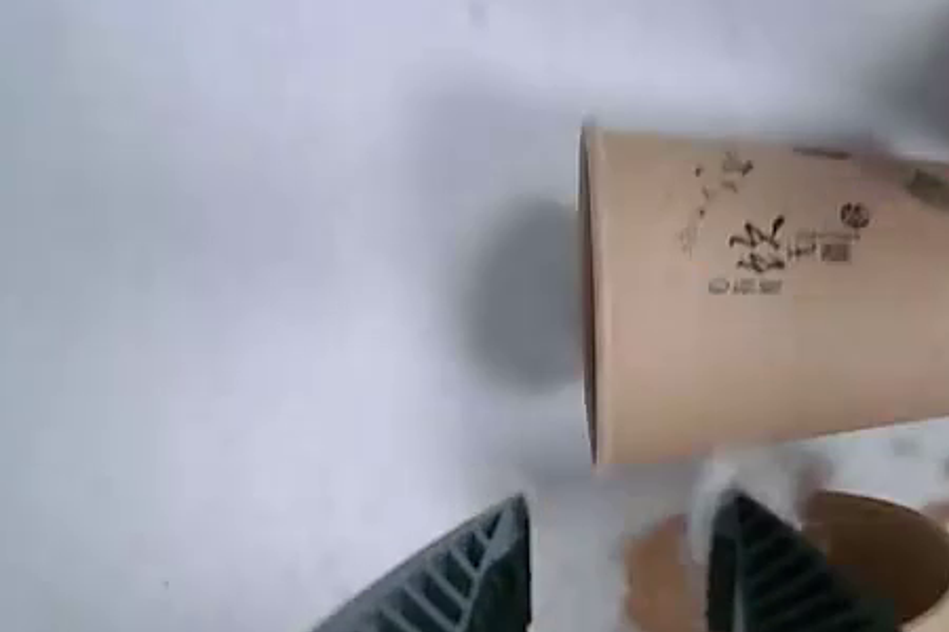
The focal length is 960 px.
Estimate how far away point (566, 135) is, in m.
0.231
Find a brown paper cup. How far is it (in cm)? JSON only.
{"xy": [785, 293], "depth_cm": 16.1}
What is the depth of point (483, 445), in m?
0.239
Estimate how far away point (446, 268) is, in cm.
23.4
